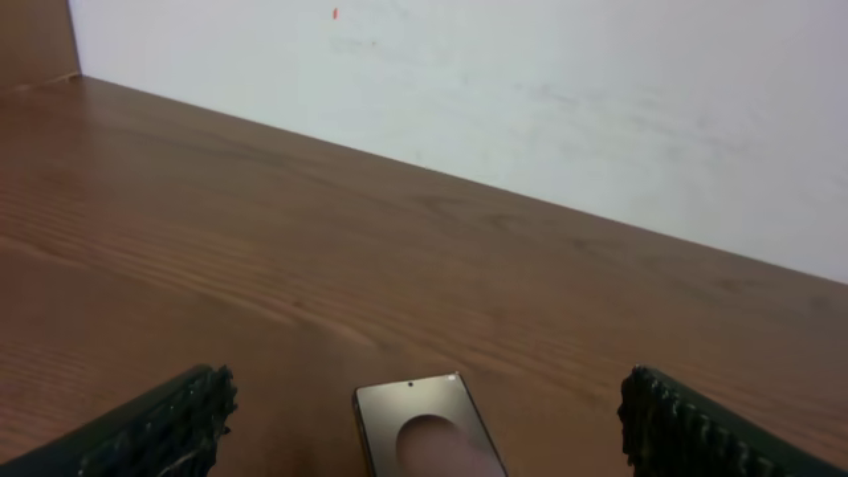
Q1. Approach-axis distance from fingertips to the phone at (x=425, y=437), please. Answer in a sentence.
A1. The axial distance from the jaws to the phone at (x=425, y=437) is 4.3 inches.

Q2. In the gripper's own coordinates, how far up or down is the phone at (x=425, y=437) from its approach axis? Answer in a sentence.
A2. The up/down offset of the phone at (x=425, y=437) from the tool axis, in the gripper frame, is 5.9 inches down.

